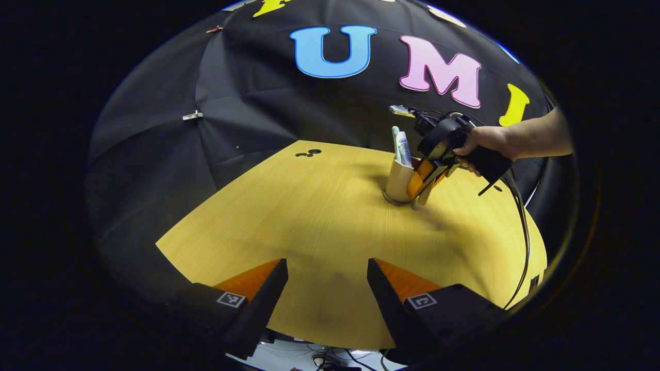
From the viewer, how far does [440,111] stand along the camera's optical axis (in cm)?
46.3

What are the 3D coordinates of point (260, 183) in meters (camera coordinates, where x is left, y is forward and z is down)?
(0.186, 0.423, -0.019)

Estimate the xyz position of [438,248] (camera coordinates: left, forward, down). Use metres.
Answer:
(-0.211, 0.249, 0.127)

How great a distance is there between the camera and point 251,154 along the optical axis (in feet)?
2.330

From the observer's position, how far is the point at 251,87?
0.519m

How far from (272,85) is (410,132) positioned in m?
0.605

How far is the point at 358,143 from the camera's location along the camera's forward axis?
67.6cm

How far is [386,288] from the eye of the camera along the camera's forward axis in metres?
0.094

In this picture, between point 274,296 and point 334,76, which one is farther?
point 334,76

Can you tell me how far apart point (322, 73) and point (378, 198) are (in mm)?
526

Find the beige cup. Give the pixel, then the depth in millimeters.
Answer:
[399,181], 342 millimeters

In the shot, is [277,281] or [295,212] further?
[295,212]

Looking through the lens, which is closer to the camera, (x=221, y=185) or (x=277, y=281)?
(x=277, y=281)

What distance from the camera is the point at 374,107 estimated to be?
0.541 metres

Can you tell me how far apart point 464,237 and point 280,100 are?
31.41 inches

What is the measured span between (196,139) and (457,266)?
955 mm

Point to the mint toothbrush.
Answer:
(395,133)

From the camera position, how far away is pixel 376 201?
14.82 inches

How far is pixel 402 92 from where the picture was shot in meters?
0.461
